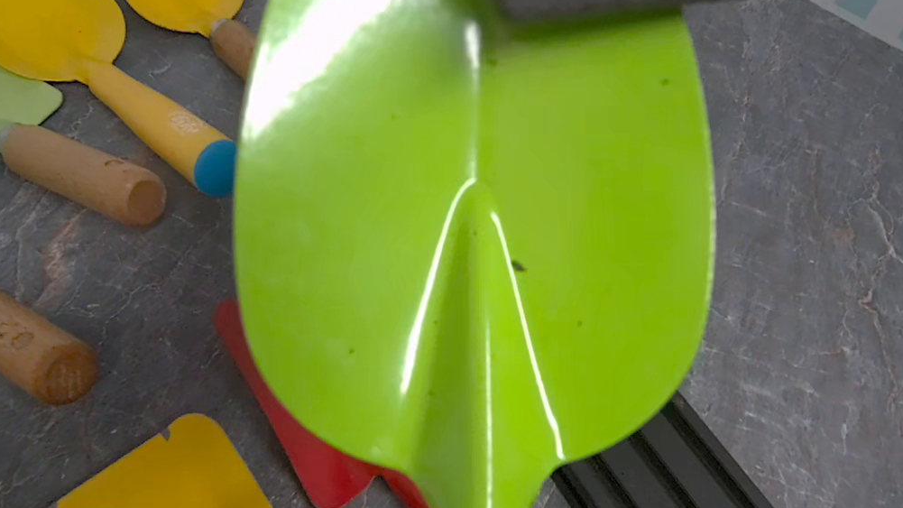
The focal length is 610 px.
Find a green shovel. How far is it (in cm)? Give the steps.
Pixel: (474, 165)
Endpoints: (246, 329), (702, 329)
Size in the image = 702 - 246 = 456 px
True size ≈ 6.7 cm
Distance from the camera = focal length * true size / size in the image = 610 * 6.7 / 456 = 9.0 cm
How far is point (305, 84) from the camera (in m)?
0.08
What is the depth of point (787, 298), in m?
0.31
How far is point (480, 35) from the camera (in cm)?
9.0
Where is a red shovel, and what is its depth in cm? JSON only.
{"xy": [336, 477], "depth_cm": 22.4}
